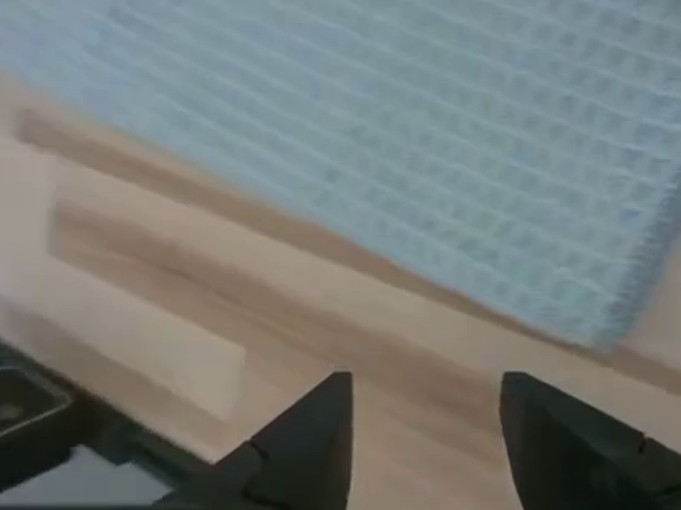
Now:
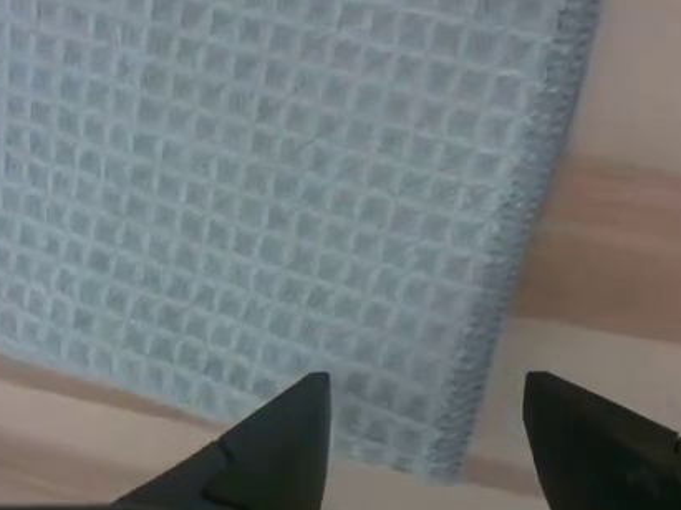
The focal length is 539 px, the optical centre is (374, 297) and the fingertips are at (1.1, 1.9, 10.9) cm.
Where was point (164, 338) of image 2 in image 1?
[396, 198]
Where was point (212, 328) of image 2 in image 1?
[436, 199]
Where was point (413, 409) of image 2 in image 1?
[594, 276]
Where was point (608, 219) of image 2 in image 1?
out of view
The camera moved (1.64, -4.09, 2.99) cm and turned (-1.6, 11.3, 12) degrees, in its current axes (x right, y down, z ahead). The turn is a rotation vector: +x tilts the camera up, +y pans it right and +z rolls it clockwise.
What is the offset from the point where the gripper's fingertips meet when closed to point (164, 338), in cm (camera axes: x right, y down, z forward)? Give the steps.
In image 1: (396, 198)
Lens distortion: small
Without the rotation = (396, 198) rotated by (1.6, -11.3, -12) degrees = (266, 190)
Shift in y = 190 - 338 = -148 px
Pixels from centre = 190 - 297 = -107 px
Depth = (focal length * move down - pixels from centre * move ahead) / shift = (539 * (-4.09) - (-107) * 2.99) / (-148) = (-2204.51 - (-319.93)) / (-148) = -1884.58 / (-148) = 12.7 cm
Right of the camera = (x - centre x) * depth / focal length = (164 - 374) * 12.7 / 539 = -4.9 cm
Down from the camera = (y - centre y) * depth / focal length = (338 - 297) * 12.7 / 539 = 1.0 cm
From the fingertips = (right, down, depth) - fingertips = (-4.9, 1.0, 12.7) - (1.1, 1.9, 10.9) = (-6.0, -0.9, 1.8) cm
Between the fingers? no
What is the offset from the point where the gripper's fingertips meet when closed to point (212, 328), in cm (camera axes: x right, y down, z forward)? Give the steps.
In image 1: (436, 199)
Lens distortion: small
Without the rotation = (436, 199) rotated by (1.6, -11.3, -12) degrees = (307, 184)
Shift in y = 184 - 328 = -144 px
Pixels from centre = 184 - 297 = -113 px
Depth = (focal length * move down - pixels from centre * move ahead) / shift = (539 * (-4.09) - (-113) * 2.99) / (-144) = (-2204.51 - (-337.87)) / (-144) = -1866.64 / (-144) = 13.0 cm
Right of the camera = (x - centre x) * depth / focal length = (212 - 374) * 13.0 / 539 = -3.9 cm
Down from the camera = (y - centre y) * depth / focal length = (328 - 297) * 13.0 / 539 = 0.7 cm
From the fingertips = (right, down, depth) - fingertips = (-3.9, 0.7, 13.0) - (1.1, 1.9, 10.9) = (-5.0, -1.2, 2.1) cm
Between the fingers? no
